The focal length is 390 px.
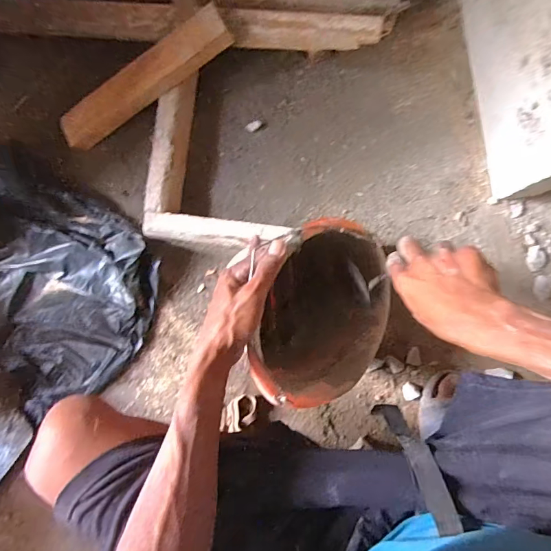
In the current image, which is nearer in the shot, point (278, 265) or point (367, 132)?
point (278, 265)

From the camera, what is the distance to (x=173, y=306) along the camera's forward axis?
668 millimetres

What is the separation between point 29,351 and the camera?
67.9 cm

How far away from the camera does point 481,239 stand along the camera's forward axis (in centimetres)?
68.1

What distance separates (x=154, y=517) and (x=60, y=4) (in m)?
0.81

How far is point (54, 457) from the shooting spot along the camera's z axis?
35.8cm

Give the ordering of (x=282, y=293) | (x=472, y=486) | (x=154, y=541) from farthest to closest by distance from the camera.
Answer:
(x=282, y=293) > (x=472, y=486) > (x=154, y=541)

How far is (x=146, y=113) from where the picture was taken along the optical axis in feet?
2.25

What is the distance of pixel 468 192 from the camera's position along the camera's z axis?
0.69 metres

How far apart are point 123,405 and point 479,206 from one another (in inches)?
28.04

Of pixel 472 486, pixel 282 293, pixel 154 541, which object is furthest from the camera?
pixel 282 293

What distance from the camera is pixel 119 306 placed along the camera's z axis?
25.71 inches

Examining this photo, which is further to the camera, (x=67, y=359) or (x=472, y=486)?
(x=67, y=359)

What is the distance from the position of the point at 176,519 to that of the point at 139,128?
611mm

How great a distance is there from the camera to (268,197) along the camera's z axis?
0.69m

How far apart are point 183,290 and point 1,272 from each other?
0.33 meters

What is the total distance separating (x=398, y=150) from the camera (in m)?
0.69

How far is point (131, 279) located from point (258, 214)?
0.24m

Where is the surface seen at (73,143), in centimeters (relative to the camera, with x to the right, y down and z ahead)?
(-33.8, -22.1, 64.7)

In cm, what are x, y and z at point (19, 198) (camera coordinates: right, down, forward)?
(-43.1, -13.0, 65.2)

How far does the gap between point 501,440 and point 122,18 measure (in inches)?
32.42

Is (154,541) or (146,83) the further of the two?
(146,83)

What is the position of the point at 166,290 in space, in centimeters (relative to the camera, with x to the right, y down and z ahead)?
(-18.7, 2.7, 66.4)
